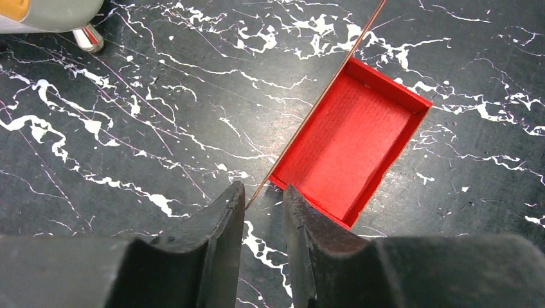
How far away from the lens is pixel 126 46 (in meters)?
0.29

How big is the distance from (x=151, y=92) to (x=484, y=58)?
32.0 cm

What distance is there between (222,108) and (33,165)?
0.21m

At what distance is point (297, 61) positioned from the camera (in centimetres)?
27.0

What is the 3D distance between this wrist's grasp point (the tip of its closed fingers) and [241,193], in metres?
0.01

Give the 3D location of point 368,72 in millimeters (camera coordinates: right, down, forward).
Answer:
(88, -73, 241)

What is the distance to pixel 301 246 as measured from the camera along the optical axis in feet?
0.27

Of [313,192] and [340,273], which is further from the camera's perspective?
[313,192]

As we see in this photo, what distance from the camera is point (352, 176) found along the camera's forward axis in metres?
0.25

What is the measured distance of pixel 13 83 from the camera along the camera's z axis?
0.30 metres

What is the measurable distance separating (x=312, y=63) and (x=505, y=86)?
0.574 ft

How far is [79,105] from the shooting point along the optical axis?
0.943ft

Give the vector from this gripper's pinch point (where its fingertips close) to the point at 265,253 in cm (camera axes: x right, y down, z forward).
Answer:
(0.0, 7.0, 10.2)

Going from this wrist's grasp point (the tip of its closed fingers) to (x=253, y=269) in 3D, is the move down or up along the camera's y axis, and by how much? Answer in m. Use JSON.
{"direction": "down", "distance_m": 0.085}

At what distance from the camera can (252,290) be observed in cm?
24.9

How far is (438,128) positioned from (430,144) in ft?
0.06

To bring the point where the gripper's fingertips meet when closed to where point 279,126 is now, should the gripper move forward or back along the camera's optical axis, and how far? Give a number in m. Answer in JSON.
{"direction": "forward", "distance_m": 0.115}

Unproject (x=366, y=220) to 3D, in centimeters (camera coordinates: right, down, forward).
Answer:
(8.8, 5.7, 24.7)

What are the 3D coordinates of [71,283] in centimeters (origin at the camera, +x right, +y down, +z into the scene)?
(-2.2, 1.4, 3.0)

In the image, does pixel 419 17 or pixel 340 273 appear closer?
pixel 340 273

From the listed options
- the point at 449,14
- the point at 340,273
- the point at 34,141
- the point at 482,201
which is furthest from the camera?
the point at 34,141

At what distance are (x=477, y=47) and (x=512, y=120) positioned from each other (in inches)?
2.91

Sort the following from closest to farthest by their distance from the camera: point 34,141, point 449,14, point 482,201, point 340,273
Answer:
1. point 340,273
2. point 482,201
3. point 449,14
4. point 34,141

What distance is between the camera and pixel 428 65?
25.7 cm

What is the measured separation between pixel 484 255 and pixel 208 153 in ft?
0.82

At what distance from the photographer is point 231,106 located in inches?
10.68

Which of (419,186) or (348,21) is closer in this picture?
(419,186)
